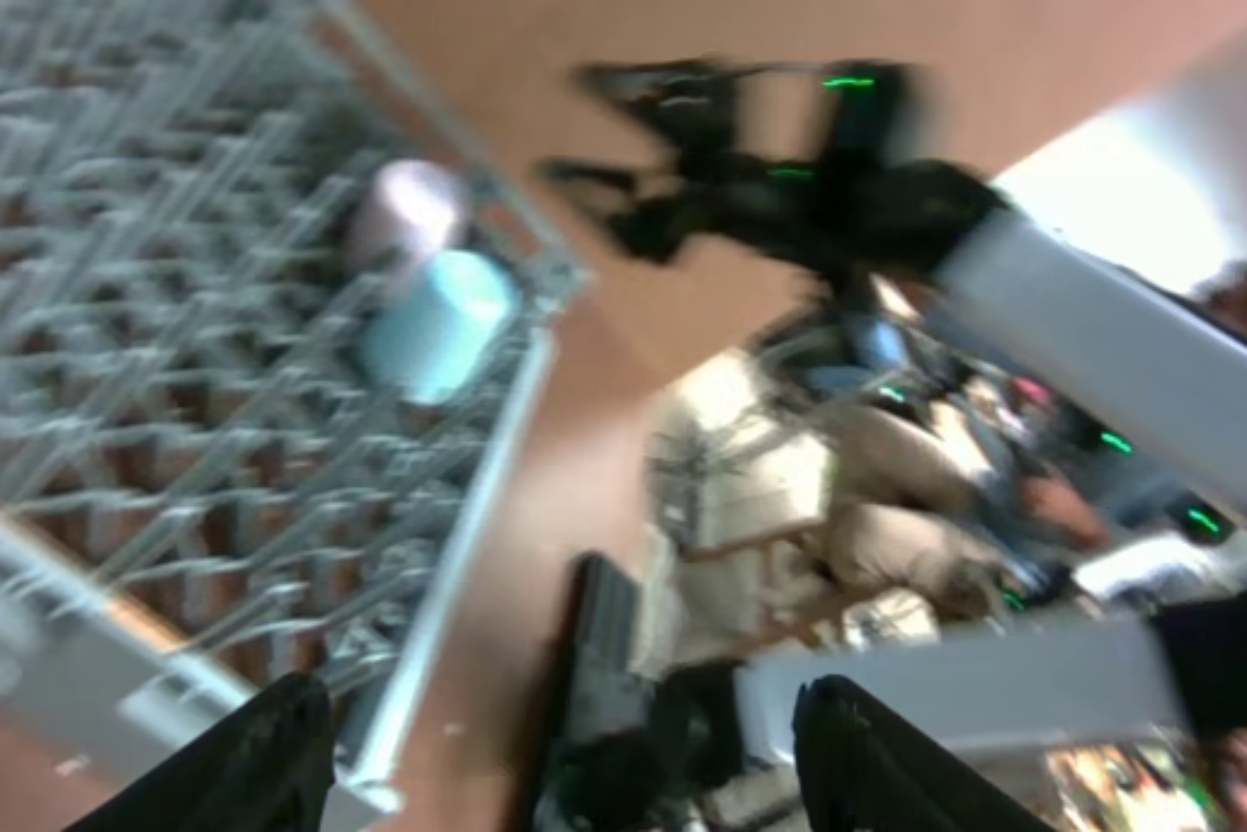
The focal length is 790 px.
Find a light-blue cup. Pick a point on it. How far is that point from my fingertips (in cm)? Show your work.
Where the fingertips would meet: pixel (563, 716), depth ≈ 9.5 cm
Light-blue cup: pixel (428, 338), depth ≈ 49.2 cm
Ahead = object depth - fingertip depth = 49.2 - 9.5 = 39.7 cm
Right of the fingertips ≈ -8.9 cm
Down from the fingertips ≈ -9.6 cm
Straight-line distance = sqrt(ahead^2 + right^2 + down^2) = sqrt(39.7^2 + (-8.9)^2 + (-9.6)^2) = 41.8 cm
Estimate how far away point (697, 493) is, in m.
2.695
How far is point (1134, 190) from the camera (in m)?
3.187
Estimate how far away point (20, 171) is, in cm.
41.7
